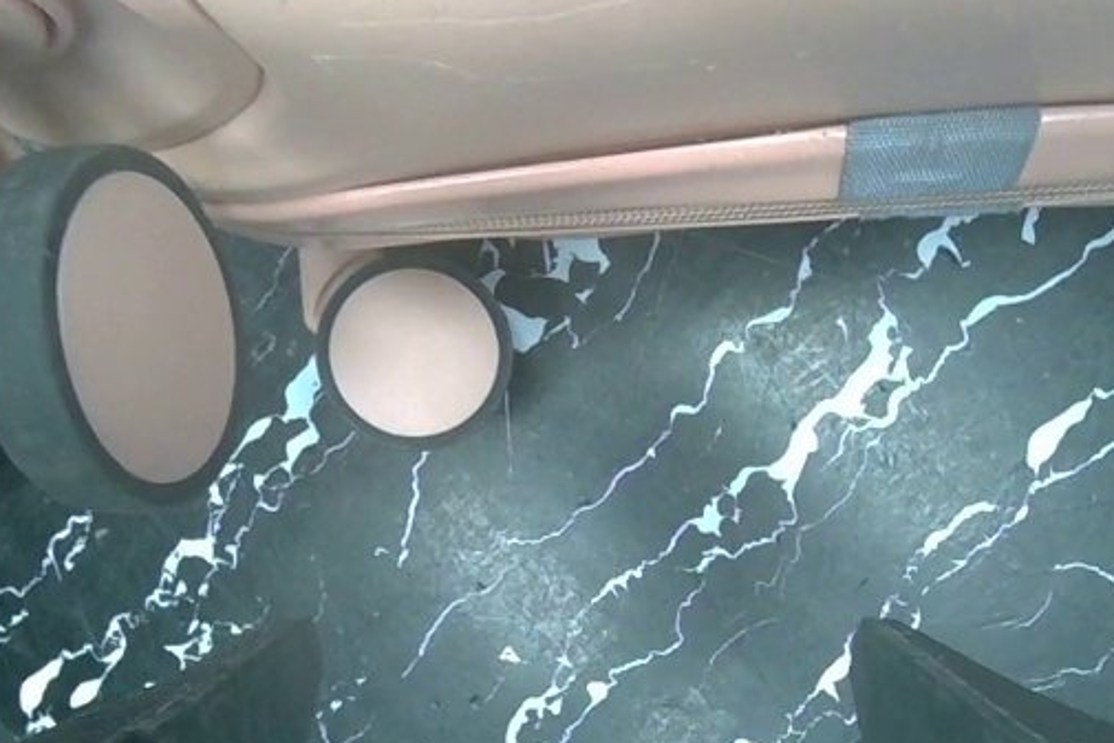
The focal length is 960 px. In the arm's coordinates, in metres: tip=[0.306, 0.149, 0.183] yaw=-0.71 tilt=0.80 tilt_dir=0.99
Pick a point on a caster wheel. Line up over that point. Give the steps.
Caster wheel: at (95, 307)
Going straight down, the gripper lands at: (649, 532)
Offset right in the picture ≈ -0.063 m
Offset up in the picture ≈ 0.050 m
Picture right, in the arm's axes = (cos(yaw), sin(yaw)) = (cos(-0.71), sin(-0.71)) = (0.758, -0.652)
Picture up, in the arm's axes = (-sin(yaw), cos(yaw)) = (0.652, 0.758)
Move = offset right * picture right + offset up * picture up = -0.063 * (0.758, -0.652) + 0.050 * (0.652, 0.758) = (-0.015, 0.079) m
New position = tip + move = (0.306, 0.149) + (-0.015, 0.079) = (0.291, 0.228) m
Distance to move = sqrt((-0.015)^2 + 0.079^2) = 0.080 m
Lined up before moving (within 0.02 m)? 0.080 >= 0.02, so no
